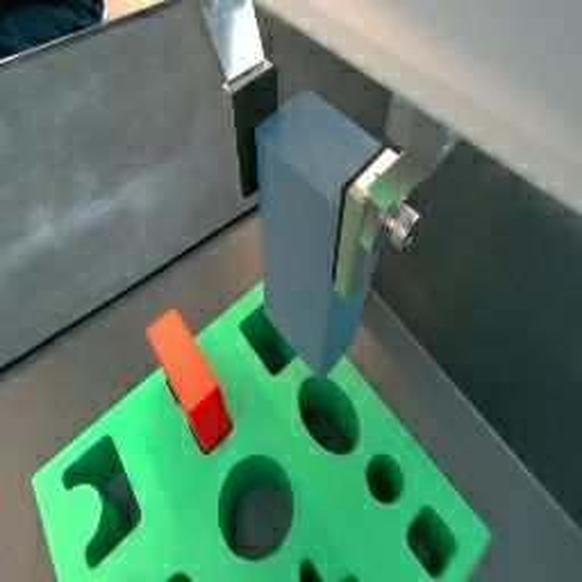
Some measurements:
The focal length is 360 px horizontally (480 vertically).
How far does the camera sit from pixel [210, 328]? 31.6 cm
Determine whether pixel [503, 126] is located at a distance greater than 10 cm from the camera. no
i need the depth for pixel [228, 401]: 28.2 cm
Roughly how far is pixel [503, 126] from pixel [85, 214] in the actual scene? 41.0 cm
